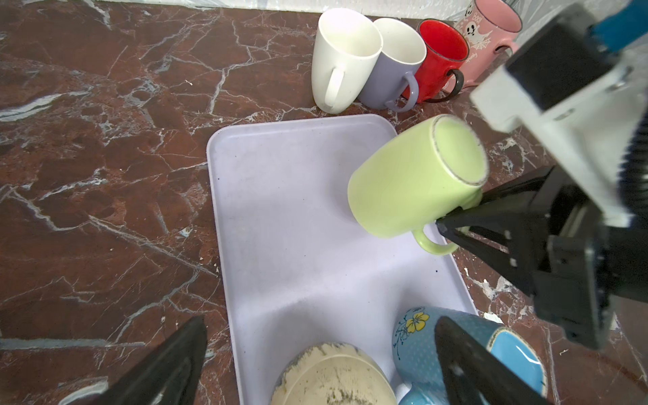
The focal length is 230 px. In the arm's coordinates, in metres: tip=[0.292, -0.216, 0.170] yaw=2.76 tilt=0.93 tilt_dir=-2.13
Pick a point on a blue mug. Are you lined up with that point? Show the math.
Blue mug: at (412, 339)
Going straight down, the gripper lands at: (283, 324)
Gap right in the picture ≈ 0.121 m
Gap up in the picture ≈ -0.012 m
Picture right, in the arm's axes = (cos(yaw), sin(yaw)) = (cos(2.76), sin(2.76)) = (-0.928, 0.372)
Picture up, in the arm's axes = (-sin(yaw), cos(yaw)) = (-0.372, -0.928)
Move = gap right × picture right + gap up × picture up = 0.121 × (-0.928, 0.372) + (-0.012) × (-0.372, -0.928) = (-0.108, 0.056) m
Target = tip + move = (0.292, -0.216) + (-0.108, 0.056) = (0.184, -0.160) m
Length of the move = √((-0.108)² + 0.056²) = 0.122 m
Lined up (within 0.02 m)? 0.122 ≥ 0.02, so no
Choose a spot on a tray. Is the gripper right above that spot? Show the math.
Tray: at (318, 281)
Going straight down, the gripper lands at: (283, 324)
Gap right in the picture ≈ 0.036 m
Gap up in the picture ≈ 0.040 m
Picture right, in the arm's axes = (cos(yaw), sin(yaw)) = (cos(2.76), sin(2.76)) = (-0.928, 0.372)
Picture up, in the arm's axes = (-sin(yaw), cos(yaw)) = (-0.372, -0.928)
Move = gap right × picture right + gap up × picture up = 0.036 × (-0.928, 0.372) + 0.040 × (-0.372, -0.928) = (-0.048, -0.024) m
Target = tip + move = (0.292, -0.216) + (-0.048, -0.024) = (0.244, -0.240) m
Length of the move = √((-0.048)² + (-0.024)²) = 0.054 m
Lined up (within 0.02 m)? 0.054 ≥ 0.02, so no
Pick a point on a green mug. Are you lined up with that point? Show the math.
Green mug: at (424, 176)
Going straight down, the gripper lands at: (283, 324)
Gap right in the picture ≈ 0.084 m
Gap up in the picture ≈ 0.094 m
Picture right, in the arm's axes = (cos(yaw), sin(yaw)) = (cos(2.76), sin(2.76)) = (-0.928, 0.372)
Picture up, in the arm's axes = (-sin(yaw), cos(yaw)) = (-0.372, -0.928)
Move = gap right × picture right + gap up × picture up = 0.084 × (-0.928, 0.372) + 0.094 × (-0.372, -0.928) = (-0.113, -0.056) m
Target = tip + move = (0.292, -0.216) + (-0.113, -0.056) = (0.179, -0.272) m
Length of the move = √((-0.113)² + (-0.056)²) = 0.126 m
Lined up (within 0.02 m)? 0.126 ≥ 0.02, so no
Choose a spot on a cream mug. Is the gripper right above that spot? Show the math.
Cream mug: at (347, 55)
Going straight down, the gripper lands at: (283, 324)
Gap right in the picture ≈ 0.044 m
Gap up in the picture ≈ 0.256 m
Picture right, in the arm's axes = (cos(yaw), sin(yaw)) = (cos(2.76), sin(2.76)) = (-0.928, 0.372)
Picture up, in the arm's axes = (-sin(yaw), cos(yaw)) = (-0.372, -0.928)
Move = gap right × picture right + gap up × picture up = 0.044 × (-0.928, 0.372) + 0.256 × (-0.372, -0.928) = (-0.136, -0.221) m
Target = tip + move = (0.292, -0.216) + (-0.136, -0.221) = (0.156, -0.437) m
Length of the move = √((-0.136)² + (-0.221)²) = 0.259 m
Lined up (within 0.02 m)? 0.259 ≥ 0.02, so no
